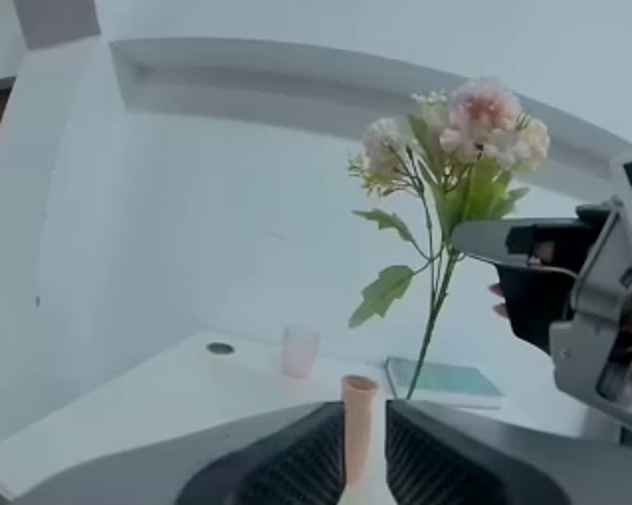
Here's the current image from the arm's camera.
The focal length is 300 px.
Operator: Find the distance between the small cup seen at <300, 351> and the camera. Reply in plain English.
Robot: I'd say 60 centimetres.
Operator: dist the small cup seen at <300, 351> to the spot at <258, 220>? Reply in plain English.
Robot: Straight line: 35 centimetres.
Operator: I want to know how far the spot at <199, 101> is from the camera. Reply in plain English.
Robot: It's 80 centimetres away.
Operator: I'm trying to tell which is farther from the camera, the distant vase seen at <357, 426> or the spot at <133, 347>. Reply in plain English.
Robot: The spot at <133, 347>, I'd say.
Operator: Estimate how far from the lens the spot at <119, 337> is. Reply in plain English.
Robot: Somewhere near 84 centimetres.
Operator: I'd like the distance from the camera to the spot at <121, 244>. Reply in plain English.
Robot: 83 centimetres or so.
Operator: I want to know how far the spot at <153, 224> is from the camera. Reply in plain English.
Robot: Around 82 centimetres.
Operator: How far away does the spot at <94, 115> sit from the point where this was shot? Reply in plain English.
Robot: 72 centimetres from the camera.
